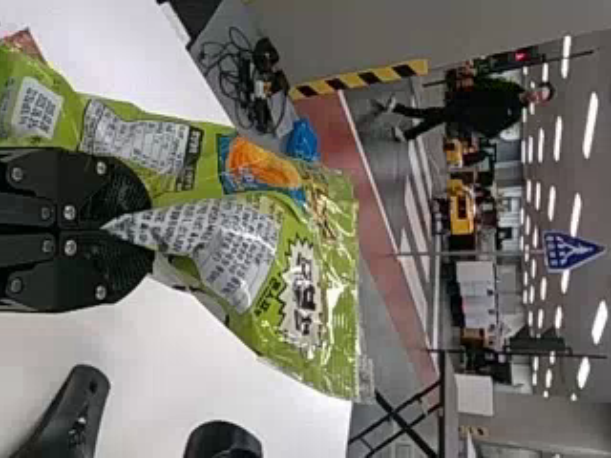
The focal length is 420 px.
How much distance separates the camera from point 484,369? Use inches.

Point 484,369 sits about 261.5 inches away.

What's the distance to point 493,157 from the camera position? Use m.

It's 7.640 meters away.

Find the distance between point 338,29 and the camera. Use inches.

Around 81.7 inches.

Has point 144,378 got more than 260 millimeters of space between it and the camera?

yes

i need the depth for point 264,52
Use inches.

Depth: 83.6 inches.

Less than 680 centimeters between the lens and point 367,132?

yes

